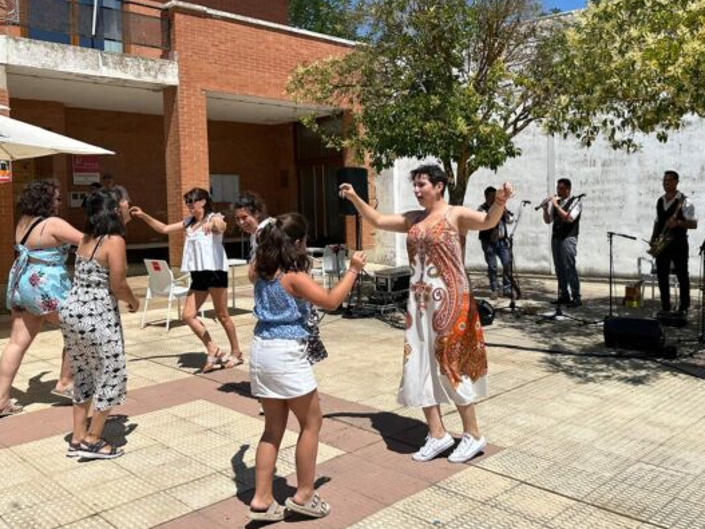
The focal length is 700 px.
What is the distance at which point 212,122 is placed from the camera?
17.9 meters

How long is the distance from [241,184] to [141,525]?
51.5 feet

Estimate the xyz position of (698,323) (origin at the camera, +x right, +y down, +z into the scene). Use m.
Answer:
(4.26, 0.72, 8.45)

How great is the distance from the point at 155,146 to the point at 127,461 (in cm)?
1355

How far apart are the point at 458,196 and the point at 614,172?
450 cm

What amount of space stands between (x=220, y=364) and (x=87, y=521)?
3251 mm

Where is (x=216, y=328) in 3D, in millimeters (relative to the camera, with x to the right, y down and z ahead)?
(-1777, 838, 9171)

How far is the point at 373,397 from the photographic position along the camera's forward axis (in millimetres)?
5697

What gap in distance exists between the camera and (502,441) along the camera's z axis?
4.56 m

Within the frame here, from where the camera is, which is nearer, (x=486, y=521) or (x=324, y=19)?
(x=486, y=521)

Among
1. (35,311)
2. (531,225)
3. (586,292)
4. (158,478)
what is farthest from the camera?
(531,225)

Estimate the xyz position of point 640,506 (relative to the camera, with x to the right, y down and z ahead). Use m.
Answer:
(1.48, 1.24, 3.54)

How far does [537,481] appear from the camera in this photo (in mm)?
3895

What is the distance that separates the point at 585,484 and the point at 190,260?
4.12m

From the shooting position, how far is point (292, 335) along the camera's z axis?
3.31m

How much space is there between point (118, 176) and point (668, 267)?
12.1 metres

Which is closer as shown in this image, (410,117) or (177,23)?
(410,117)

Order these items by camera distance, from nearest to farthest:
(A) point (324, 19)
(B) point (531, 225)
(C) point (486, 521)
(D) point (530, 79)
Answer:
(C) point (486, 521)
(D) point (530, 79)
(B) point (531, 225)
(A) point (324, 19)

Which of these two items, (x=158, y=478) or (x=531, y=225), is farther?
(x=531, y=225)

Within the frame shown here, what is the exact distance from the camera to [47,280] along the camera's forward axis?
5255 mm

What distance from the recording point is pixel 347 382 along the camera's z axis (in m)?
6.20

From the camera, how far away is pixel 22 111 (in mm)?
13986

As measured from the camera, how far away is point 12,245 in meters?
10.8
